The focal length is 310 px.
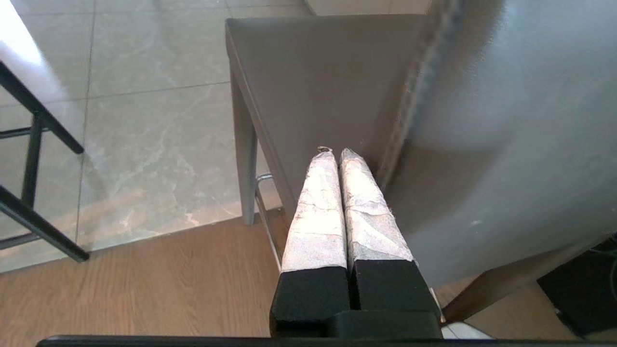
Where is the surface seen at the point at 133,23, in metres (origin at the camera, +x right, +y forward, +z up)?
(-0.804, 1.408, 0.701)

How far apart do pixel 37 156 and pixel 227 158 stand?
1.557ft

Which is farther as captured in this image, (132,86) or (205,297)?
(132,86)

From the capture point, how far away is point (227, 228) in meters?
0.88

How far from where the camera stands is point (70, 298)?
0.71 metres

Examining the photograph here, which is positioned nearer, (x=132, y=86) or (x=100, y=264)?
(x=100, y=264)

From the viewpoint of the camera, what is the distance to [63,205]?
0.85 metres

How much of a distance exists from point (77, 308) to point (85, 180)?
372mm

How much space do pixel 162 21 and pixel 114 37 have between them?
0.23 meters

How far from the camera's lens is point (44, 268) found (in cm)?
74.4

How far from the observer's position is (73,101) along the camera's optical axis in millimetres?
1076

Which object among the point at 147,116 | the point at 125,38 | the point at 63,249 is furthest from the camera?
the point at 125,38

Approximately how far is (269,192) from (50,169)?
2.111 feet

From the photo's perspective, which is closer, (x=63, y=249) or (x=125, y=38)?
(x=63, y=249)

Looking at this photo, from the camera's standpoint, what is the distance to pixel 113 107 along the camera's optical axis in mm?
1086

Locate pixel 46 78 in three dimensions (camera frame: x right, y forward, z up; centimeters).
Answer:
(-95.9, 112.5, 35.9)

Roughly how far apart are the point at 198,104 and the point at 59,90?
0.49 metres

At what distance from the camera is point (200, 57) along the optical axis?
1317 mm

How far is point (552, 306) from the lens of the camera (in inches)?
35.41

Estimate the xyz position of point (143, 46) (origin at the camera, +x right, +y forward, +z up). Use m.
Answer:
(-0.703, 1.313, 0.553)

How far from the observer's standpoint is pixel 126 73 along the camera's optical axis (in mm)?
1200

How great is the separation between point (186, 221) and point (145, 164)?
0.25m

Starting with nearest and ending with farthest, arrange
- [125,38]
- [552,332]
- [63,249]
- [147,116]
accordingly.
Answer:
[63,249] → [552,332] → [147,116] → [125,38]
